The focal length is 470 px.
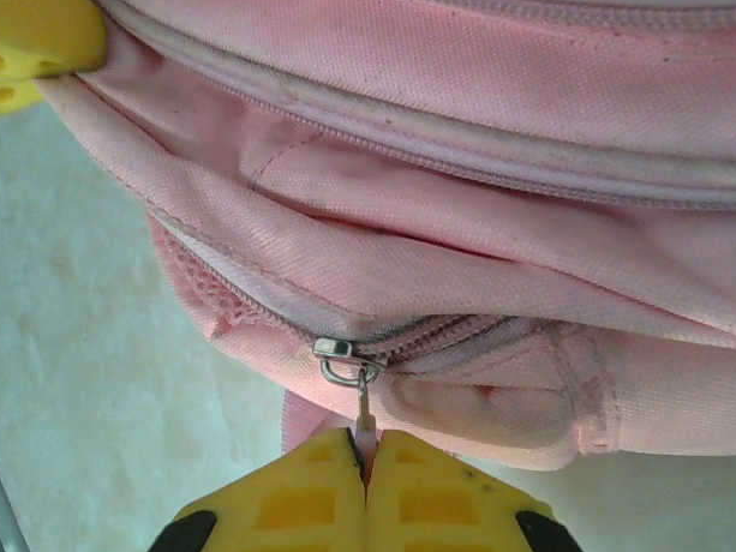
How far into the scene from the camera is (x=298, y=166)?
0.105 meters

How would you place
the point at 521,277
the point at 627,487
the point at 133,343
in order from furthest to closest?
the point at 133,343 > the point at 627,487 > the point at 521,277

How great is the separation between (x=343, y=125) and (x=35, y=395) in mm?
220

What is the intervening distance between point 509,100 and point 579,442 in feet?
0.240

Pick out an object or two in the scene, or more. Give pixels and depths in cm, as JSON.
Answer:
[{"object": "slider", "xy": [340, 352], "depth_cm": 10.2}]

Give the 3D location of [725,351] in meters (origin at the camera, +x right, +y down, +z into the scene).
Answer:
(0.067, 0.014, 0.088)

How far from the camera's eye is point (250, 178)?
0.354ft

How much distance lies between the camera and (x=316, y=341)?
104 mm

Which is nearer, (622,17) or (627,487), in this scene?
(622,17)

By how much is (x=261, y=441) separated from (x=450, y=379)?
0.091 m

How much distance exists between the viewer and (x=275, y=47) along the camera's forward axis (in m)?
0.098

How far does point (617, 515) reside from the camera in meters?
0.117

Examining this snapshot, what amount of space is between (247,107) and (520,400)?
0.093 meters

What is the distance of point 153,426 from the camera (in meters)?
0.190

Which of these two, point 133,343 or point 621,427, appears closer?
point 621,427

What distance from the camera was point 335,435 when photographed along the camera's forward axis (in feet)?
0.290

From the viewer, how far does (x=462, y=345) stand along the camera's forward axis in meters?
0.103

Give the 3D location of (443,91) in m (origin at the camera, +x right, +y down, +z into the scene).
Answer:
(0.014, -0.034, 0.087)
